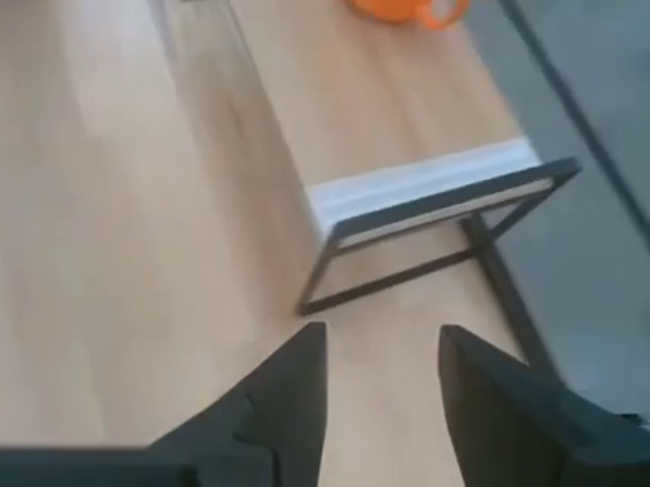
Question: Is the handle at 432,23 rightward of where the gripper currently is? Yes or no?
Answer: Yes

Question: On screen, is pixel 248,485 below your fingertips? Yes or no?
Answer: Yes

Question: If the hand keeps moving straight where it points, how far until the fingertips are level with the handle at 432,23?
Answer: 354 mm

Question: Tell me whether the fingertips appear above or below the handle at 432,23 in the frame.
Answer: Below

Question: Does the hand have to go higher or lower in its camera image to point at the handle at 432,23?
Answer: Up

